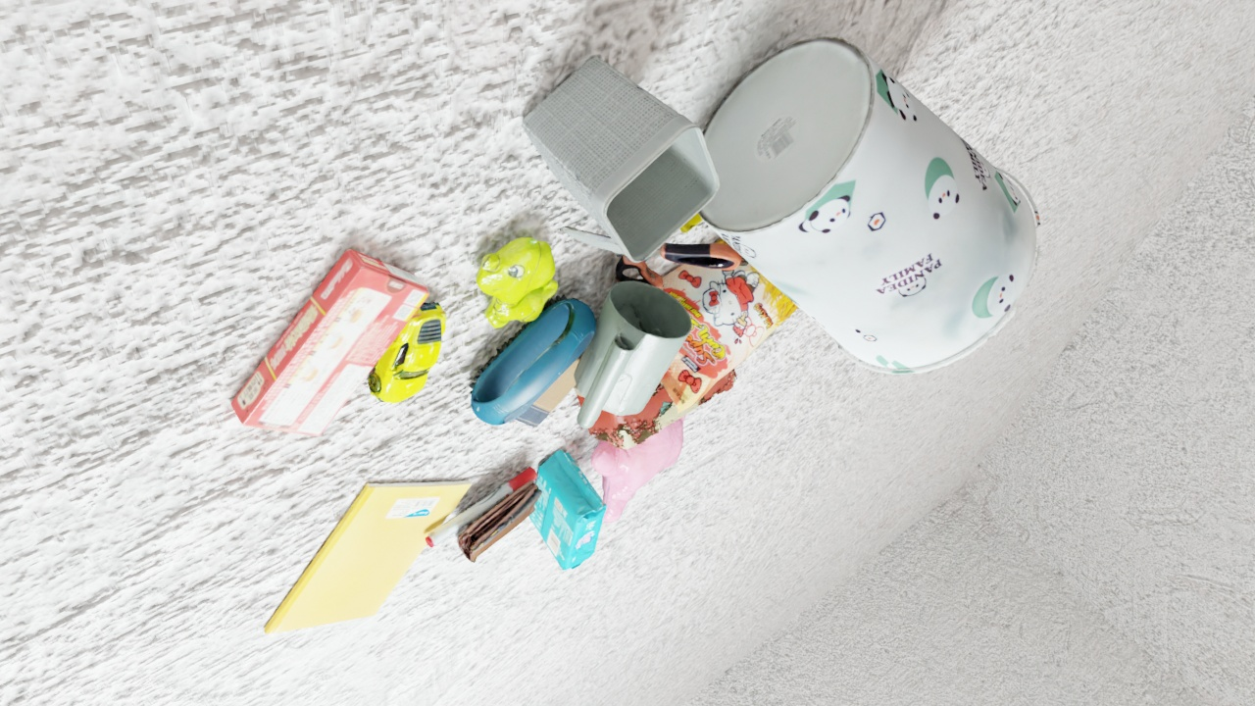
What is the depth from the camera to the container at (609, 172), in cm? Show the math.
Edge pixels: (549, 93), (679, 229)
True size across the line of sight ≈ 13.9 cm
Size in pixels = √((679 − 549)² + (229 − 93)²) = 188 px
Focal length ≈ 900 px
Distance from the camera = focal length × true size ÷ size in pixels = 900 × 13.9 ÷ 188 = 66.5 cm
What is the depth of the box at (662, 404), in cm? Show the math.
Edge pixels: (611, 443), (732, 370)
True size across the line of sight ≈ 15.4 cm
Size in pixels = √((732 − 611)² + (443 − 370)²) = 141 px
Distance from the camera = focal length × true size ÷ size in pixels = 900 × 15.4 ÷ 141 = 98.3 cm
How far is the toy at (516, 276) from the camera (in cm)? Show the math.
Edge pixels: (521, 237), (521, 322)
True size across the line of sight ≈ 7.3 cm
Size in pixels = 322 − 237 = 85 px
Distance from the camera = focal length × true size ÷ size in pixels = 900 × 7.3 ÷ 85 = 77.3 cm
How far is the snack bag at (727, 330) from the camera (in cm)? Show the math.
Edge pixels: (680, 264), (678, 418)
True size across the line of sight ≈ 16.1 cm
Size in pixels = √((680 − 678)² + (418 − 264)²) = 154 px
Distance from the camera = focal length × true size ÷ size in pixels = 900 × 16.1 ÷ 154 = 94.1 cm
